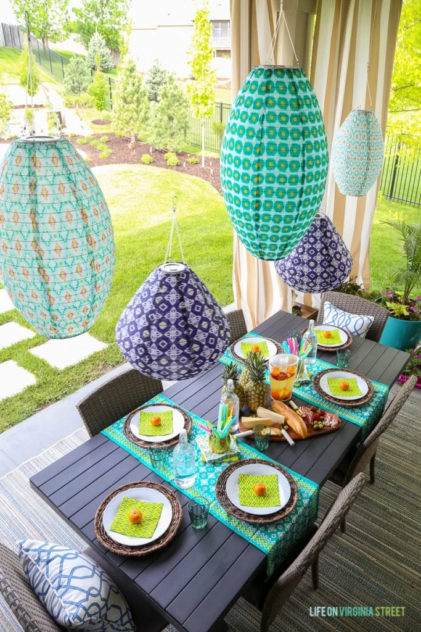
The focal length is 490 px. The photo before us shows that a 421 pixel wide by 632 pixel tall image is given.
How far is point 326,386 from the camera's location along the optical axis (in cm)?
258

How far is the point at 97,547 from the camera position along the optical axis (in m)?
1.79

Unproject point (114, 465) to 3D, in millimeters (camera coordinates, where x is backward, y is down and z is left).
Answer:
(-2119, 641, 412)

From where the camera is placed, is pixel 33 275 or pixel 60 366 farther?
pixel 60 366

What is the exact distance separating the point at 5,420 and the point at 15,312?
4.78 ft

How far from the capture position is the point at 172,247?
6.23 metres

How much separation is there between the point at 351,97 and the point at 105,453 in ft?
11.4

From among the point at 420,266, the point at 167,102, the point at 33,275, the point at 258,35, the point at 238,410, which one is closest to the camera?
the point at 33,275

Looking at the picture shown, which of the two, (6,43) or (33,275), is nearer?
(33,275)

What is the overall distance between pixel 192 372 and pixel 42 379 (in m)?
2.72

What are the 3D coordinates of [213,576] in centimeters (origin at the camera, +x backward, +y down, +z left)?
(-168, 88, -1)

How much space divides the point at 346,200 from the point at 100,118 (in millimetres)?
2683

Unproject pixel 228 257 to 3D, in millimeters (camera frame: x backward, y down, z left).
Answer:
(-6082, -724, -227)

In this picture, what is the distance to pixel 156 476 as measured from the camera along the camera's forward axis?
81.7 inches

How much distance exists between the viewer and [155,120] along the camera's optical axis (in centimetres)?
581

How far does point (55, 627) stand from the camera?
1.60 metres

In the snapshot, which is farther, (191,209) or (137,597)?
(191,209)

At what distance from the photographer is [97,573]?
5.76 feet

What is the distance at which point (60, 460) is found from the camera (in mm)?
2135

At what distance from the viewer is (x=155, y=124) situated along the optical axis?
230 inches

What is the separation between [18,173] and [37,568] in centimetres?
135

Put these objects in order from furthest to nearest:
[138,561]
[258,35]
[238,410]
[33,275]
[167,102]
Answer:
[167,102] > [258,35] > [238,410] > [138,561] > [33,275]

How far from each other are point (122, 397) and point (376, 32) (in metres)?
3.39
